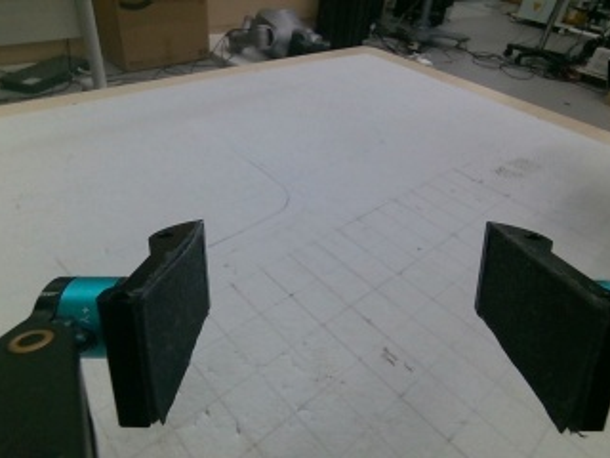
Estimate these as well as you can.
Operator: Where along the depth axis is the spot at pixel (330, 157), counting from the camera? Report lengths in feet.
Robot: 1.1 ft
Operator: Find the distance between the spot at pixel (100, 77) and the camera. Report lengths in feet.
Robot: 5.8 ft
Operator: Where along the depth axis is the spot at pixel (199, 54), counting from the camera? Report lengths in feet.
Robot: 7.8 ft
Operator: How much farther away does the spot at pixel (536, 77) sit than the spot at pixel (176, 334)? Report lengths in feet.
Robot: 9.3 ft
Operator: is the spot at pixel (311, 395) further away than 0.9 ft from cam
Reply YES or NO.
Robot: NO
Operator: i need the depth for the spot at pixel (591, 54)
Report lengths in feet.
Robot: 9.9 ft
